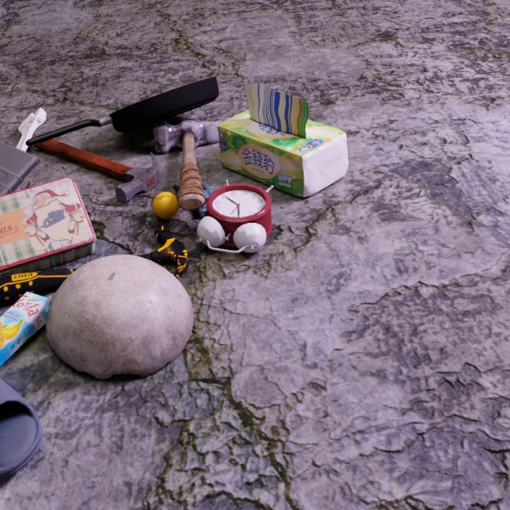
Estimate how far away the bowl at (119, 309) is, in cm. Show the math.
Endpoints: (48, 316), (194, 316)
Real span ≈ 17.3 cm
Span in the image = 194 − 48 = 146 px
Focal length ≈ 790 px
Depth = focal length × real span ÷ span in the image = 790 × 17.3 ÷ 146 = 93.6 cm
